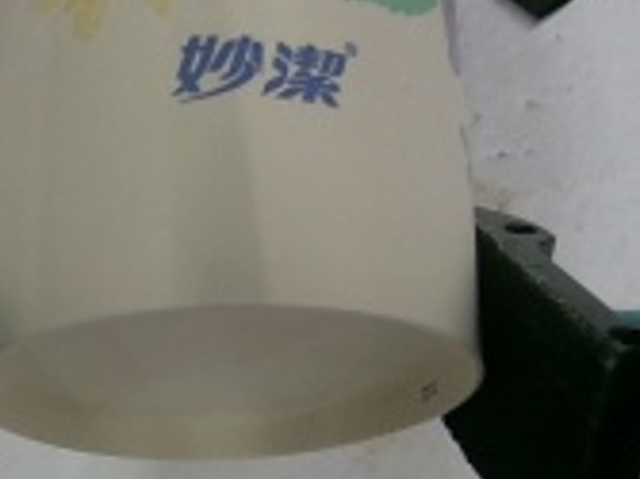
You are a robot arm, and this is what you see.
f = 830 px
the surface at 262,400 depth from viewpoint: 100 mm
distance the surface at 511,182 to the surface at 622,93: 39 mm
the surface at 511,182 range from camera: 227 mm
the surface at 262,400 to the surface at 63,473 dist: 104 mm
the surface at 63,473/the surface at 622,93 farther from lens: the surface at 622,93
